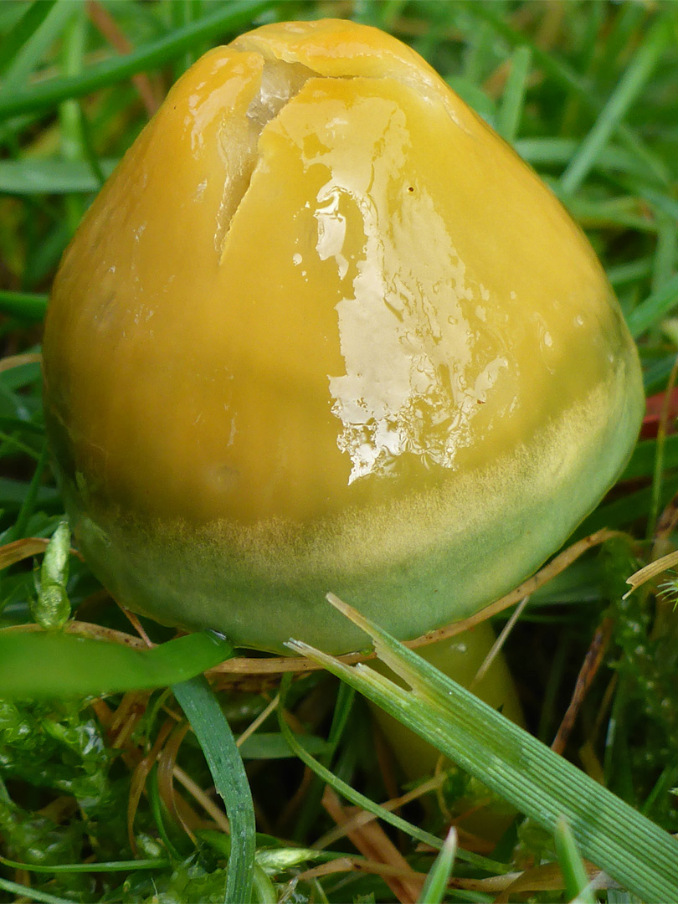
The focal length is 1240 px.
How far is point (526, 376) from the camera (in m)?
0.05
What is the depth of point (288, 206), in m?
0.05
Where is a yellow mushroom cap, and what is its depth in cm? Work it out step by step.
Pixel: (329, 350)
Edge pixels: (306, 24), (347, 648)
Apparent span = √((347 − 306)² + (648 − 24)²) = 625 px
Real span ≈ 2.4 cm
Depth = focal length × real span / apparent span = 1240 × 2.4 / 625 = 4.8 cm
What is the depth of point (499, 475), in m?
0.05
